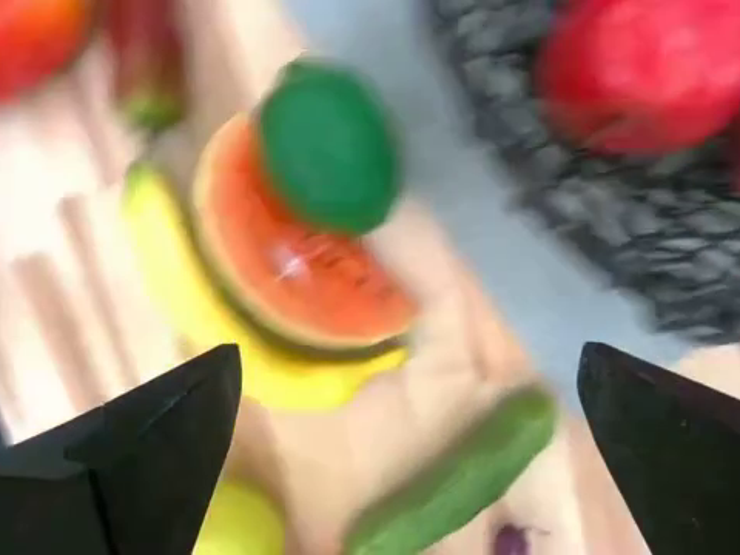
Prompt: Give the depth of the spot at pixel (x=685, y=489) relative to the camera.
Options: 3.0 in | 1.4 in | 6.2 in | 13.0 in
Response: 3.0 in

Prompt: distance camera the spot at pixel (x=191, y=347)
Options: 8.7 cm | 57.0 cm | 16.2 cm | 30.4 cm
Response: 30.4 cm

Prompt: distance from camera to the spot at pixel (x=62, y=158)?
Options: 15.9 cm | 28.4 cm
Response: 28.4 cm

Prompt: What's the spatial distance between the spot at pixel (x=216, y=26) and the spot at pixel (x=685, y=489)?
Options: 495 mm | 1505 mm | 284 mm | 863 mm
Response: 284 mm

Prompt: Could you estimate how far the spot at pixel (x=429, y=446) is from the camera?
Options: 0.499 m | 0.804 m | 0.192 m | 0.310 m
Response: 0.310 m

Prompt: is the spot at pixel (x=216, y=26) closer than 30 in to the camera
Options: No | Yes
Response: Yes

